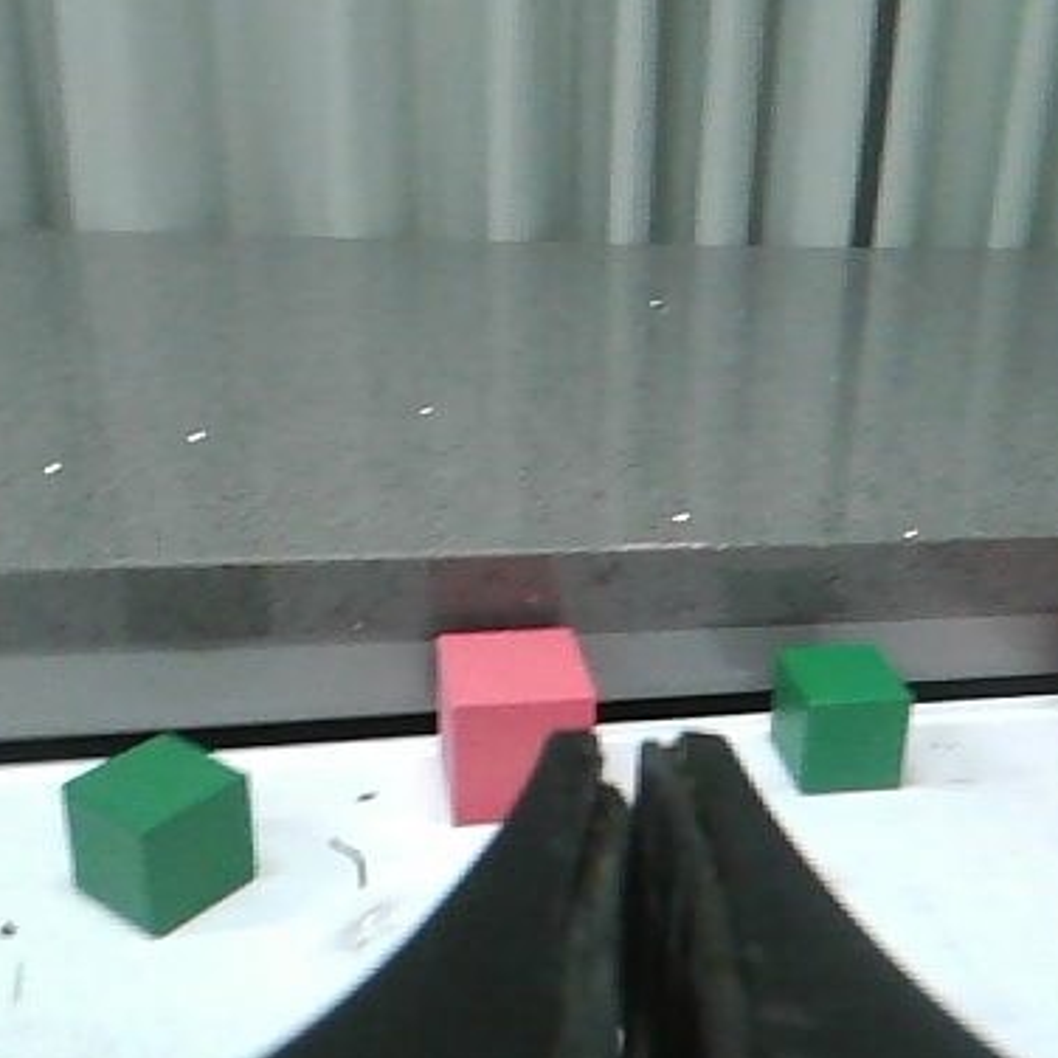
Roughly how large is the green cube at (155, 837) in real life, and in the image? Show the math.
True size: about 7.1 cm
Endpoints: (74, 878), (245, 792)
Size in pixels = sqrt((245 - 74)^2 + (878 - 792)^2) = 191 px
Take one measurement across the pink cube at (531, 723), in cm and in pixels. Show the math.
True size: about 6.4 cm
Endpoints: (440, 729), (594, 720)
Size in pixels = sqrt((594 - 440)^2 + (729 - 720)^2) = 154 px
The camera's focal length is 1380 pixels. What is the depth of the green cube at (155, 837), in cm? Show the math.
Depth = focal length * true size / size in pixels = 1380 * 7.1 / 191 = 51.3 cm
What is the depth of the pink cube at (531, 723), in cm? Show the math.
Depth = focal length * true size / size in pixels = 1380 * 6.4 / 154 = 57.4 cm
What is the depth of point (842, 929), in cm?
8.7
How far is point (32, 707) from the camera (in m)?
0.601
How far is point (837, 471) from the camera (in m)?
0.726
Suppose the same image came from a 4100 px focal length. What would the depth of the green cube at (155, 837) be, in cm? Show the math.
Depth = focal length * true size / size in pixels = 4100 * 7.1 / 191 = 152.4 cm
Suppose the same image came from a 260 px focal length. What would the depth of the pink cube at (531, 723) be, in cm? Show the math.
Depth = focal length * true size / size in pixels = 260 * 6.4 / 154 = 10.8 cm
